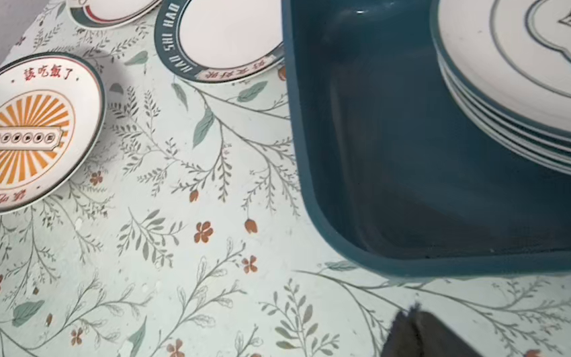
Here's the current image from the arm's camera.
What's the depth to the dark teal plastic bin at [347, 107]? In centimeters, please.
Estimated at 37.3cm.

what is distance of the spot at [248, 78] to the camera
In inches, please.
Estimated at 16.3in.

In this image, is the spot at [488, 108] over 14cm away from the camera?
Yes.

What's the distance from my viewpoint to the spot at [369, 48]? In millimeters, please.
Looks like 389mm.

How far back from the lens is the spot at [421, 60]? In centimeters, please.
37.5cm.

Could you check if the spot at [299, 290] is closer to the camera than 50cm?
Yes.

